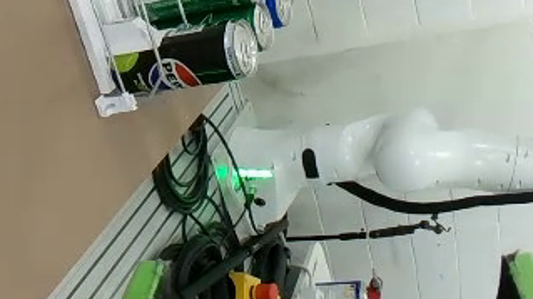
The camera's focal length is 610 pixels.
1. What is the longest measurement of the can @ (209, 55)? (in mm)
136 millimetres.
2. The can @ (209, 55) is how far from the camera? (in mm)
529 millimetres.
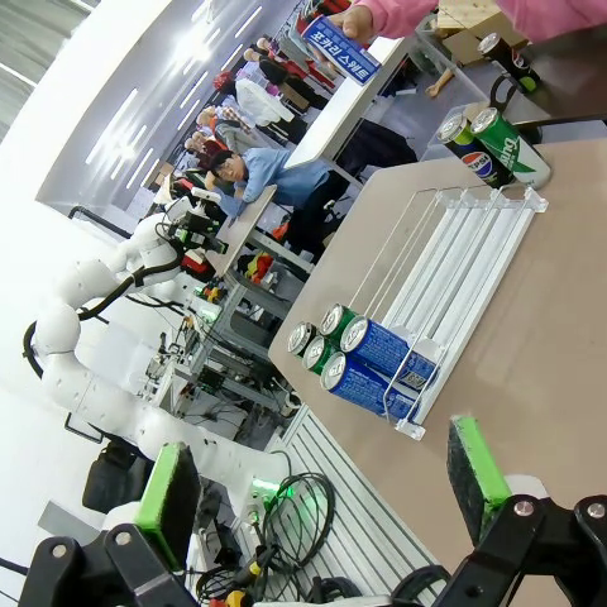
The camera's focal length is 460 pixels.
3. What is the longest measurement of the blue can @ (349, 380)? (in mm)
131 millimetres.
4. The dark can @ (453, 133) is how far from the camera? (in mm)
650 millimetres.
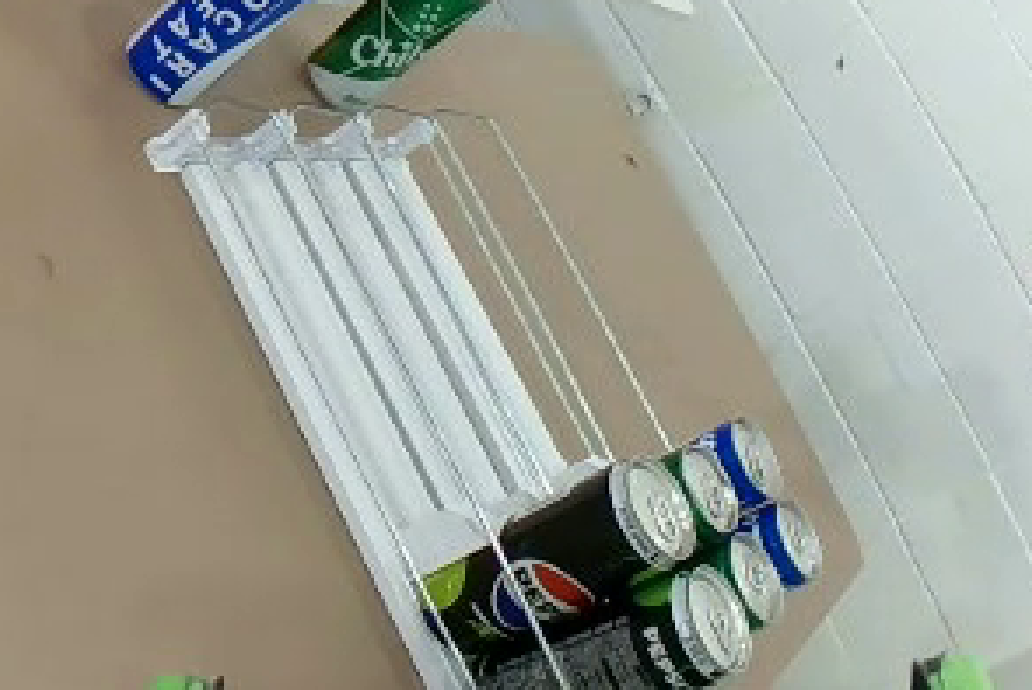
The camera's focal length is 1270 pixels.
5. What is the longest measurement of the black can @ (617, 527)? (in mm)
137 millimetres.
6. The black can @ (617, 527) is how far from the camera? (in mm)
556 millimetres.
